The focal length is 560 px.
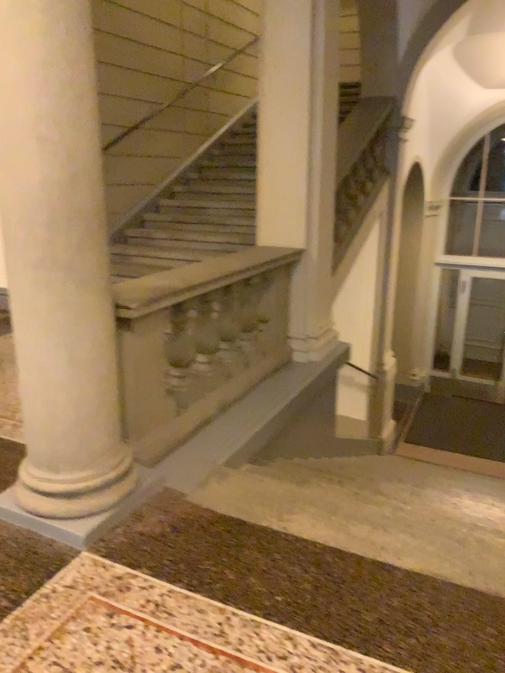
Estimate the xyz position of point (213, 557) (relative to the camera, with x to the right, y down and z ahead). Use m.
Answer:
(-0.15, 0.87, 2.16)

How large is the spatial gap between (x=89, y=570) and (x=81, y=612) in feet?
0.67

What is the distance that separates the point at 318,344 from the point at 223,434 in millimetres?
1545

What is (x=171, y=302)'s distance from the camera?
292cm

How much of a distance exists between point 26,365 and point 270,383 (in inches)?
81.0

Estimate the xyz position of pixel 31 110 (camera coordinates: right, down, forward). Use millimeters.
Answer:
(-758, -754, 1945)

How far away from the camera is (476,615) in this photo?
74.6 inches

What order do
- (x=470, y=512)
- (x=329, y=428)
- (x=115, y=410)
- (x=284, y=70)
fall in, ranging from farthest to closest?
(x=329, y=428), (x=284, y=70), (x=470, y=512), (x=115, y=410)

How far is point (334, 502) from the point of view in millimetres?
2562

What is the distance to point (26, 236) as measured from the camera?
205 cm

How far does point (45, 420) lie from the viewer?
227cm

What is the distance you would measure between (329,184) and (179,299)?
6.00ft

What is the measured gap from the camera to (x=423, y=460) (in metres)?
4.75

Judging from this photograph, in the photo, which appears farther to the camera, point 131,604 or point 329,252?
point 329,252

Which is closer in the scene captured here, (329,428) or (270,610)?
(270,610)

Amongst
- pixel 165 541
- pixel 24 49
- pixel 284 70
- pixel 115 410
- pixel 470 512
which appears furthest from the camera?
pixel 284 70

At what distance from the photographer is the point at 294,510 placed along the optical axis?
244 centimetres

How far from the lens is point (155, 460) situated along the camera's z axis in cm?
287

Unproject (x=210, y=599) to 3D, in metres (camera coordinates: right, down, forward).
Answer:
(-0.14, 0.93, 1.95)

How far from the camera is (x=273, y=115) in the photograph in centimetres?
407

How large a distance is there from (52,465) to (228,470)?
0.88m

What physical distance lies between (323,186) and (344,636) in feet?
10.4

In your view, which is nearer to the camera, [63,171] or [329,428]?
[63,171]
